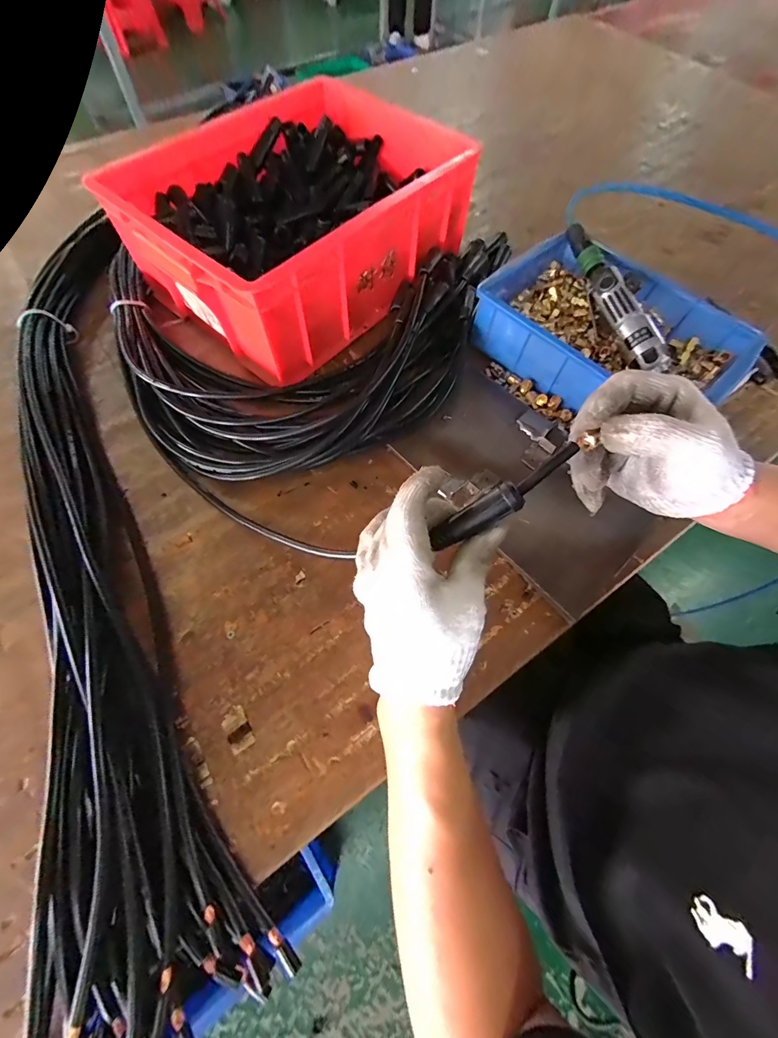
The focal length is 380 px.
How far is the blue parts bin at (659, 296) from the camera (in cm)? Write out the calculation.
Edges: (488, 277), (729, 397)
Real span ≈ 34.3 cm
Span in the image = √((729 - 488)² + (397 - 277)²) = 269 px
Distance from the camera = focal length × real span / span in the image = 380 × 34.3 / 269 = 48.5 cm
